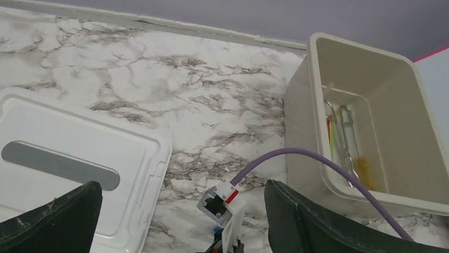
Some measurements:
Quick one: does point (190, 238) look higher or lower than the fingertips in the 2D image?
lower
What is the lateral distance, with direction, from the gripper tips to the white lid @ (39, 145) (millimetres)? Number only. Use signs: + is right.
-226
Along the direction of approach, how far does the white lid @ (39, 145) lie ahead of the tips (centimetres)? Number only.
20.5
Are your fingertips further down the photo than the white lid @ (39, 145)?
yes
